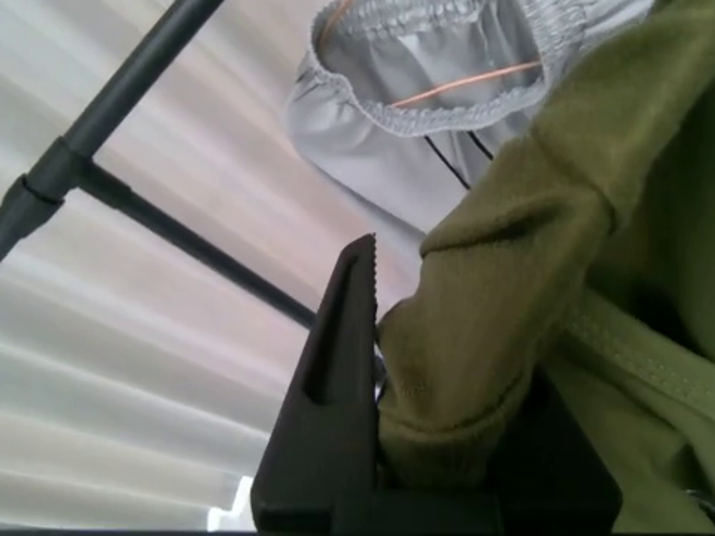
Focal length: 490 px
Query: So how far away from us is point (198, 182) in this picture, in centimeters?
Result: 107.2
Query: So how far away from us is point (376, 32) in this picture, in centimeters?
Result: 44.2
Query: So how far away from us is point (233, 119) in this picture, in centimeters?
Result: 101.9
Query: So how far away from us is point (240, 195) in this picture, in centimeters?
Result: 112.7
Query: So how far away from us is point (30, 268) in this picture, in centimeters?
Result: 102.6
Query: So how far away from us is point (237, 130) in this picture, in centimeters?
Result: 103.5
